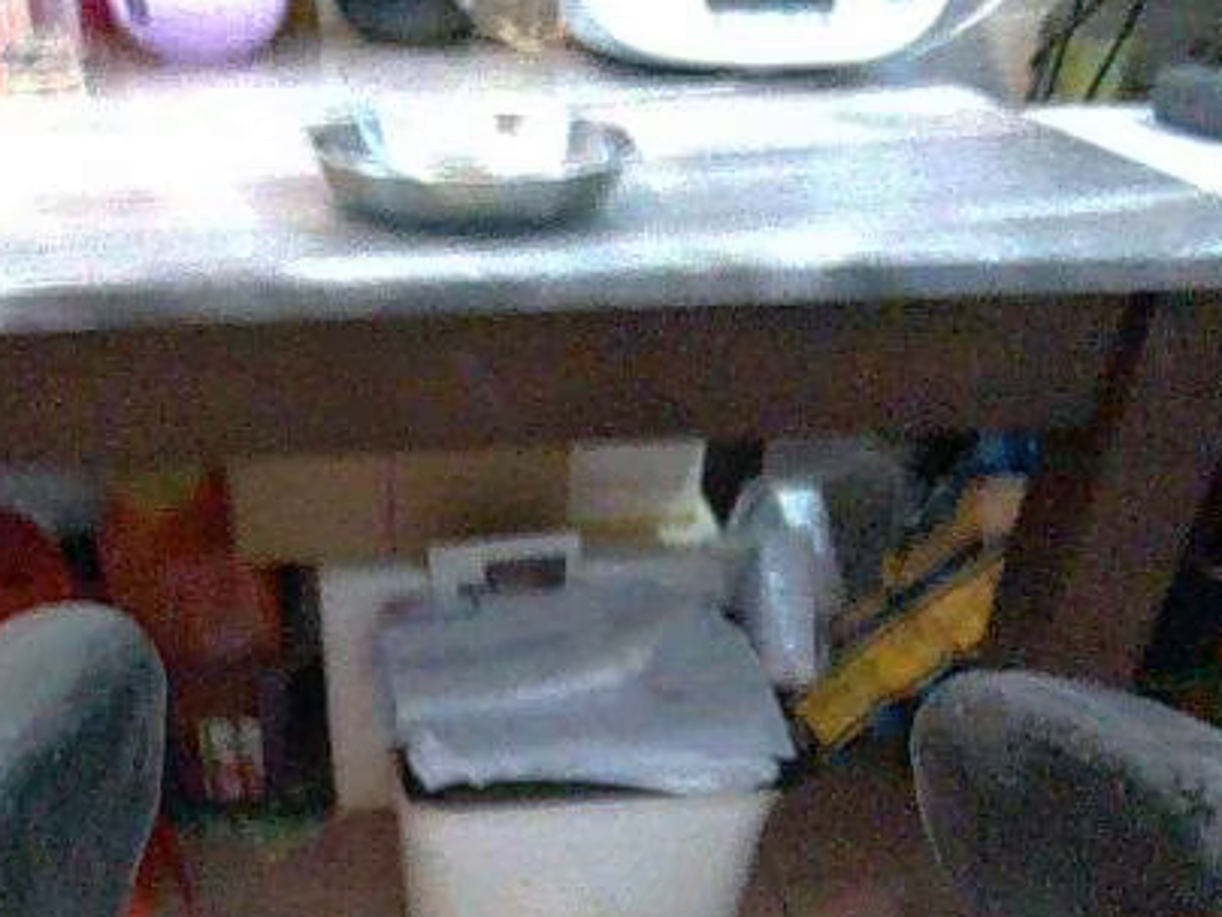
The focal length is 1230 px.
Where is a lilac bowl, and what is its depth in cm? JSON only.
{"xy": [198, 7], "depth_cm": 84.6}
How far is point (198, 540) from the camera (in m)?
1.095
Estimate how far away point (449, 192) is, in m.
0.506
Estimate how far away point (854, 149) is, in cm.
67.1
